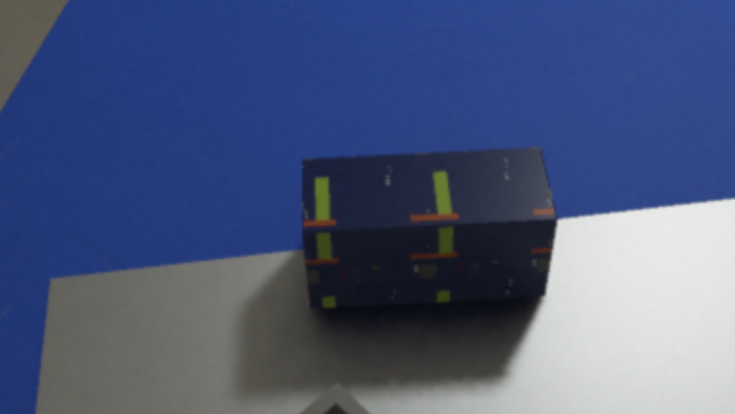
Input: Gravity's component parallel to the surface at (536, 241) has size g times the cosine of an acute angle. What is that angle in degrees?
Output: 0°
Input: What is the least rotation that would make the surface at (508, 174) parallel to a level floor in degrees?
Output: 0°
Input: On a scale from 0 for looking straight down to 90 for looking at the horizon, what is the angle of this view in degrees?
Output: 40°
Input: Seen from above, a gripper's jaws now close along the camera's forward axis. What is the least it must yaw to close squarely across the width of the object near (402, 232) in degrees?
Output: 3°
